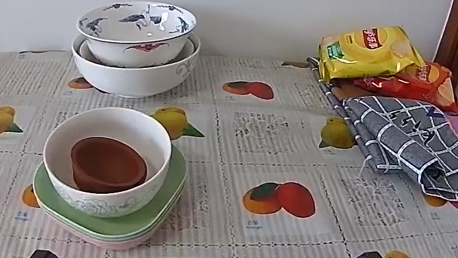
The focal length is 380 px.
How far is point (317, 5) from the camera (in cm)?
66.4
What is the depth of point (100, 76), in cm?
49.1
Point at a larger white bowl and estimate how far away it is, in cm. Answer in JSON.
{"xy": [133, 127], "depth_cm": 38.2}
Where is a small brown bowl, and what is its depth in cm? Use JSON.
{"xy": [106, 165], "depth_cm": 34.7}
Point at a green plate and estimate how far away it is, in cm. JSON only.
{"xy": [126, 227], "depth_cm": 32.6}
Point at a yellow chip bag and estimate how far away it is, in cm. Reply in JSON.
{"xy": [381, 50], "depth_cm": 58.0}
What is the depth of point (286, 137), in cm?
51.2
